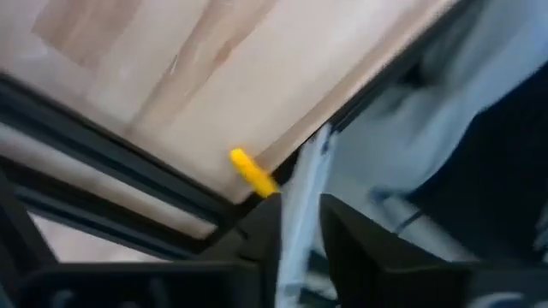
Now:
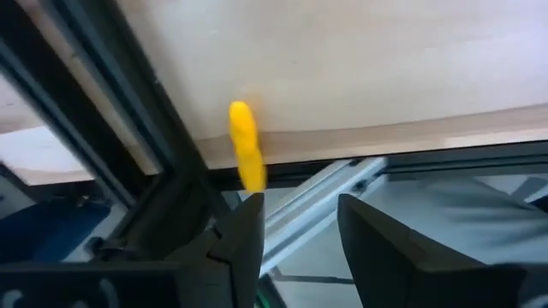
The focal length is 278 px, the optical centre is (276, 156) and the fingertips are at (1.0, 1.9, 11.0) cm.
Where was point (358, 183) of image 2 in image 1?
[322, 147]
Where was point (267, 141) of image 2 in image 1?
[260, 161]
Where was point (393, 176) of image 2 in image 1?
[340, 128]
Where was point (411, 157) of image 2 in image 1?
[340, 113]
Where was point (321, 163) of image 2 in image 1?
[296, 153]
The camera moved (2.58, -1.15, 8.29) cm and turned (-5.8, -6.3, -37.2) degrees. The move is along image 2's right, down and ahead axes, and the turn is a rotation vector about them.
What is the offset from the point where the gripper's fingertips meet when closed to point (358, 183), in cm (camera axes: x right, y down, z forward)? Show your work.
Match in image 1: (322, 147)
Lens distortion: small
With the camera's turn undone = (322, 147) rotated by (5.8, 6.3, 37.2) degrees = (357, 160)
Shift in y = 160 - 183 = -23 px
Pixels from centre = 160 - 156 = 4 px
Depth = (focal length · move down - pixels from centre · move ahead) / shift = (278 · (-1.15) - 4 · 8.29) / (-23) = (-319.7 - 33.16) / (-23) = -352.86 / (-23) = 15.3 cm
Right of the camera = (x - centre x) · depth / focal length = (358 - 276) · 15.3 / 278 = 4.5 cm
Down from the camera = (y - centre y) · depth / focal length = (183 - 156) · 15.3 / 278 = 1.5 cm
Offset = (right, down, depth) - fingertips = (4.5, 1.5, 15.3) - (1.0, 1.9, 11.0) = (3.5, -0.4, 4.3) cm
Between the fingers? no
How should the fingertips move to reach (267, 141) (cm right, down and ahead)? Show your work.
Match in image 1: (260, 161)
Lens distortion: small
With the camera's turn undone = (260, 161) rotated by (5.8, 6.3, 37.2) degrees = (298, 134)
Shift in x = 298 - 267 = 31 px
Pixels from centre = 298 - 276 = 22 px
Depth = (focal length · move right - pixels from centre · move ahead) / shift = (278 · 2.58 - 22 · 8.29) / 31 = (717.24 - 182.38) / 31 = 534.86 / 31 = 17.3 cm
Right of the camera = (x - centre x) · depth / focal length = (267 - 276) · 17.3 / 278 = -0.6 cm
Down from the camera = (y - centre y) · depth / focal length = (141 - 156) · 17.3 / 278 = -0.9 cm
Offset = (right, down, depth) - fingertips = (-0.6, -0.9, 17.3) - (1.0, 1.9, 11.0) = (-1.6, -2.8, 6.3) cm
Between the fingers? no
